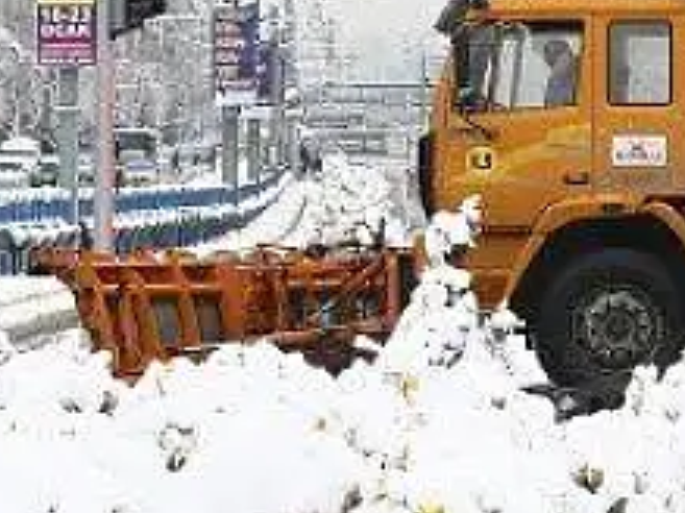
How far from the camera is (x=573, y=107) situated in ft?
69.6

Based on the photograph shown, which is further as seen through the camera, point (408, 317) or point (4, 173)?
point (4, 173)

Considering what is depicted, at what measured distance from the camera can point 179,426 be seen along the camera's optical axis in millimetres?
9520

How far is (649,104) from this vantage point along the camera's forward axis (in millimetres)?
21165

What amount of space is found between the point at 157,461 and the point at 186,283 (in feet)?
39.7

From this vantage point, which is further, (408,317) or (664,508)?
(408,317)

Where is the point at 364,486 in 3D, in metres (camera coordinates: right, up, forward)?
(0.05, -0.47, 6.73)

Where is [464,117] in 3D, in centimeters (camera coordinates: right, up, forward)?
(81, 92, 2146)

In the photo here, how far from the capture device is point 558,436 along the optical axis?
9.31 m

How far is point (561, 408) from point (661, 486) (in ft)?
36.7

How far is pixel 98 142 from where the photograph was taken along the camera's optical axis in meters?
26.9

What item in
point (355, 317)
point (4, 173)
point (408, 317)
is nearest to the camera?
point (408, 317)

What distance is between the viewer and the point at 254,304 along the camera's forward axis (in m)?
20.6

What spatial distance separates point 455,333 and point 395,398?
4471 millimetres

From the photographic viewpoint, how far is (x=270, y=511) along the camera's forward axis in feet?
21.6

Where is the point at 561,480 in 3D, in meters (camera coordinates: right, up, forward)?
(0.56, -0.57, 8.26)

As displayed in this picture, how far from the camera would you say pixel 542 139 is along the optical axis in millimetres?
21247

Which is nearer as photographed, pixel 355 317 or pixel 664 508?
pixel 664 508

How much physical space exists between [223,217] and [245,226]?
5985 millimetres

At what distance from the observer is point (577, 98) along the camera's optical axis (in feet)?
69.7

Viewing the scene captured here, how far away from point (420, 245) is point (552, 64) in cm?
159

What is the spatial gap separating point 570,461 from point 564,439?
307 mm

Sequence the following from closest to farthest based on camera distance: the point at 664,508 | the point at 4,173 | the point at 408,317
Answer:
the point at 664,508, the point at 408,317, the point at 4,173
